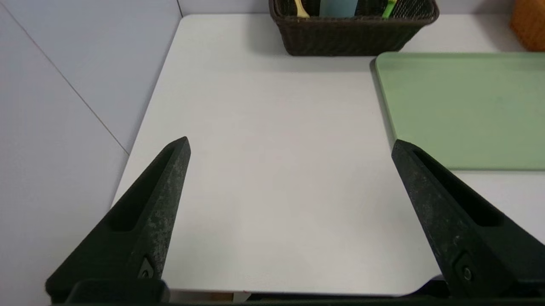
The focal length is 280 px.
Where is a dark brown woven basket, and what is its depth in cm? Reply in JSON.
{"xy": [353, 35], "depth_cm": 49.8}
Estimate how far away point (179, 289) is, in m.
0.329
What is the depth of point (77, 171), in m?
0.328
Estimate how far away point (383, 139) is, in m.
0.443
